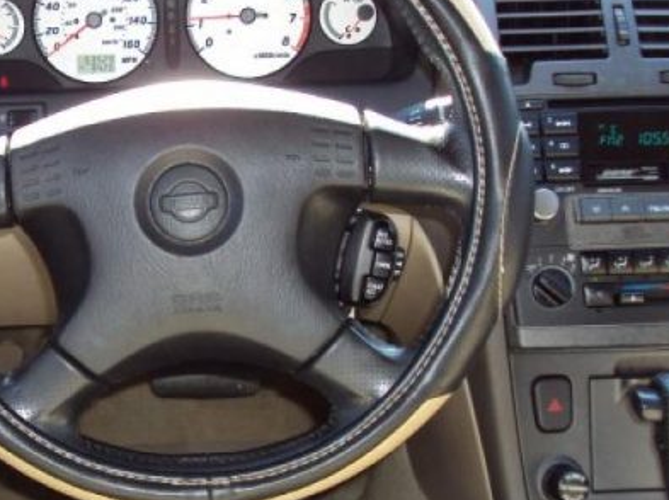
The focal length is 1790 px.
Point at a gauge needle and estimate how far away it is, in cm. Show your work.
Position in the image: (222, 17)
Edge pixels: (188, 21), (266, 14)
Apparent span = sqrt((266 - 188)^2 + (21 - 14)^2) = 78 px
Real span ≈ 5.7 cm
Distance = focal length * real span / apparent span = 1790 * 5.7 / 78 = 130.8 cm
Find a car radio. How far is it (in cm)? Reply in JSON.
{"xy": [640, 215], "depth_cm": 129.4}
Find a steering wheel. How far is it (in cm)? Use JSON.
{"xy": [196, 206], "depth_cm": 103.9}
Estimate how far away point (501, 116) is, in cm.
101.2
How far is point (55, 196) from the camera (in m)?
1.051
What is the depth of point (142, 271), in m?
1.050
